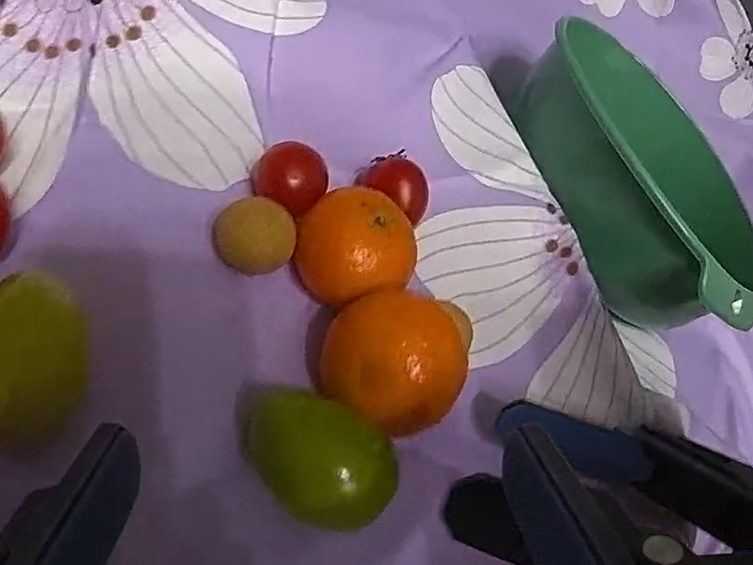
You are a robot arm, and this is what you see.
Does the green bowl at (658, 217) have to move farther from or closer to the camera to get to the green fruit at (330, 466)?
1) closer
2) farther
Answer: 1
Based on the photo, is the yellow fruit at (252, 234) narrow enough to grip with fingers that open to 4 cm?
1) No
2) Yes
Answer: 2
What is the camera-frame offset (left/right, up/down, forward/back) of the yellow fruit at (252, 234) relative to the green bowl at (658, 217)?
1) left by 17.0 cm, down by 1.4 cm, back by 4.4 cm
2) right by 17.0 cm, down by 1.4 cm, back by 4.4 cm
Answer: 1
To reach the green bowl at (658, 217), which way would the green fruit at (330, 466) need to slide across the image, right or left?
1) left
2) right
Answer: 2
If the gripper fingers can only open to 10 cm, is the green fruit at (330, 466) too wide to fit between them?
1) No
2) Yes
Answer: 1
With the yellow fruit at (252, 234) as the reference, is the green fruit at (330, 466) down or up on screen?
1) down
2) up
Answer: 1
